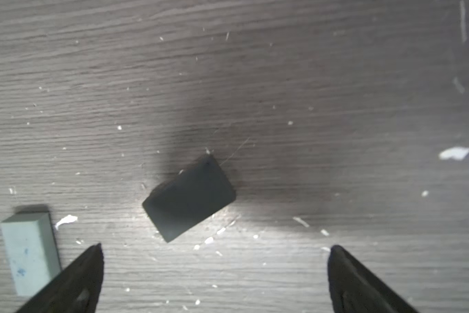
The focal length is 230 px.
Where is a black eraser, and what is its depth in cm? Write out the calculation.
Position in the image: (186, 199)
Edges: (151, 221), (224, 174)
Apparent size = sqrt((224 - 151)**2 + (221 - 174)**2) = 87 px
True size ~ 4.4 cm
Distance = focal length * true size / apparent size = 230 * 4.4 / 87 = 11.6 cm
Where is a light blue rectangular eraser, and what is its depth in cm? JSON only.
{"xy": [32, 256], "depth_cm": 13.2}
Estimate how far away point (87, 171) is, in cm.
13.0
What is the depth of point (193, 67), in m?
0.117
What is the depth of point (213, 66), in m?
0.116
